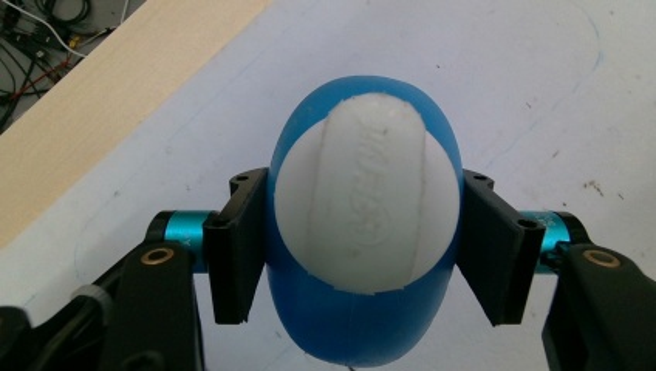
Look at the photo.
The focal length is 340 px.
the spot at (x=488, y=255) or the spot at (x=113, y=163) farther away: the spot at (x=113, y=163)
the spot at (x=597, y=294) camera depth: 6.0 centimetres
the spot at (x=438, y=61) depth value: 25.0 centimetres
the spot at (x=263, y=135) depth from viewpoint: 25.6 centimetres
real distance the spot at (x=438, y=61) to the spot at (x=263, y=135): 14.2 centimetres
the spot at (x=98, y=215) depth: 26.3 centimetres
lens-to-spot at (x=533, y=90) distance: 24.3 centimetres
